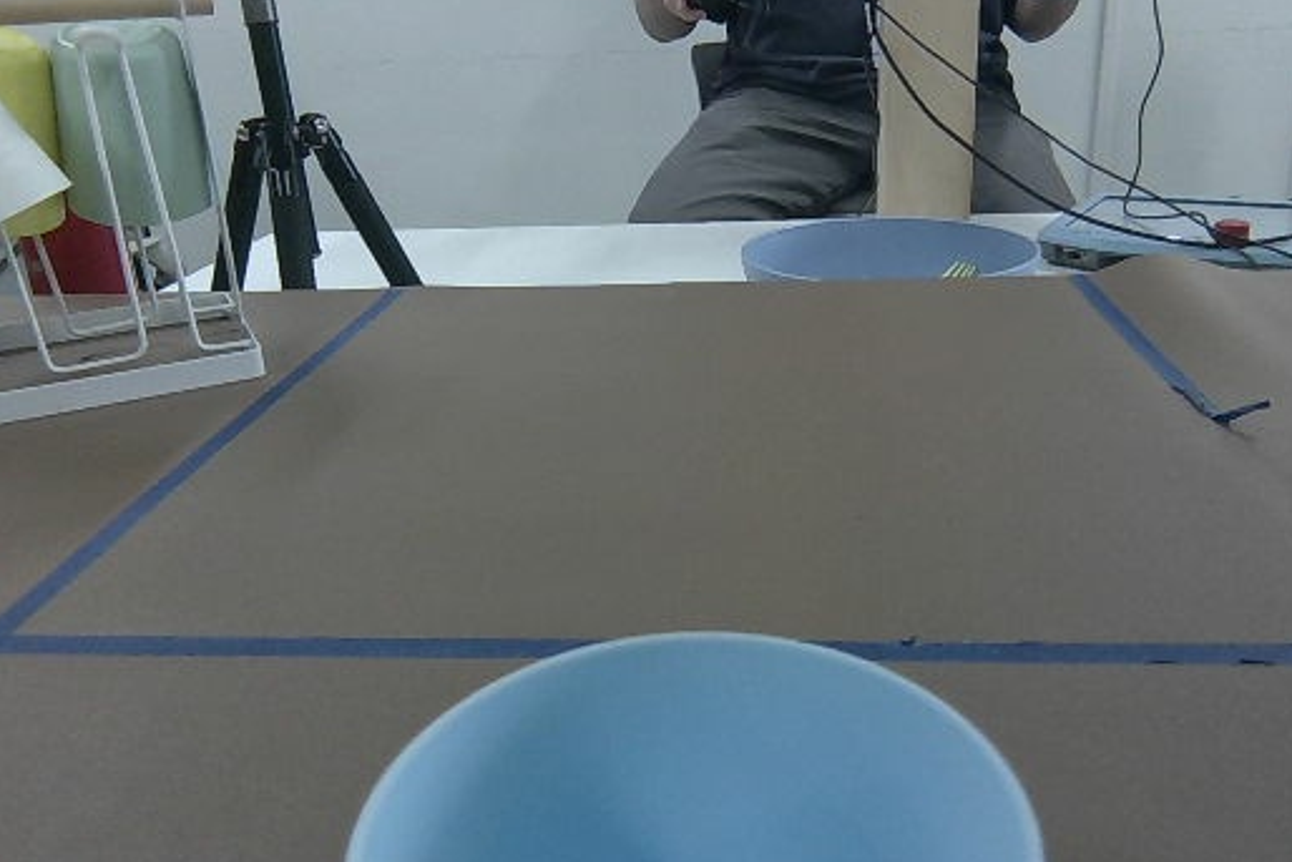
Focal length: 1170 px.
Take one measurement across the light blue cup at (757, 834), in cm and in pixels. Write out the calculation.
Physical size ≈ 8.0 cm
Opposite edges: (353, 834), (1039, 834)
Size in pixels = 1039 − 353 = 686 px
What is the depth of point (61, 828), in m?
0.266
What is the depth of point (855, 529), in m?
0.388
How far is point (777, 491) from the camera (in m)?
0.418
